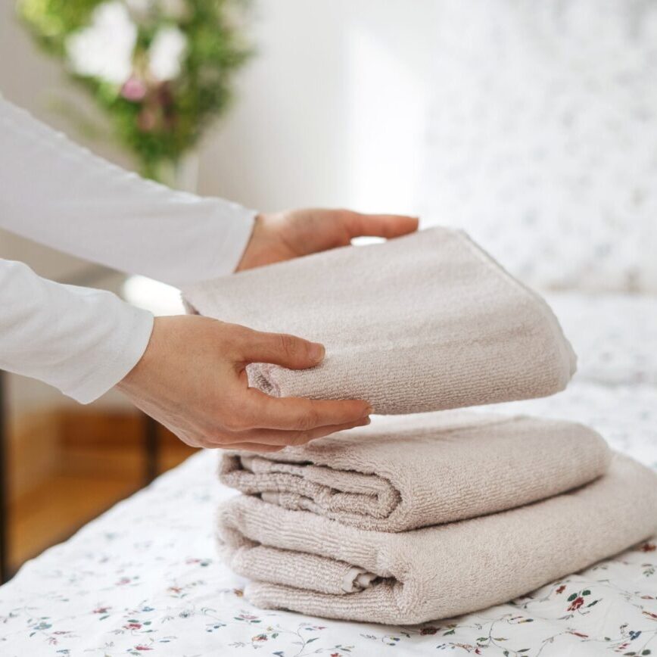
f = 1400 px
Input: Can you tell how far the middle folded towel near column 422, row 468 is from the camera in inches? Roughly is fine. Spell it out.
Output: Thirty-seven inches
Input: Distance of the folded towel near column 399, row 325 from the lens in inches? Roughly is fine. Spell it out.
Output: Thirty-eight inches
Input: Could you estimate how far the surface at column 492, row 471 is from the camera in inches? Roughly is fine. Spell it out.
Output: Thirty-eight inches
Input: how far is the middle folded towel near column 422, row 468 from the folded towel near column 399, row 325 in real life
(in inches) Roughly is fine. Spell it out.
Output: Four inches
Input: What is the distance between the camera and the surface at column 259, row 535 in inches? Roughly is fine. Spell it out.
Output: Thirty-nine inches
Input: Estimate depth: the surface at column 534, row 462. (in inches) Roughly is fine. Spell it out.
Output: Thirty-nine inches
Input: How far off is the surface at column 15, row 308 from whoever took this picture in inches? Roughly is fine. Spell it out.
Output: Thirty-five inches
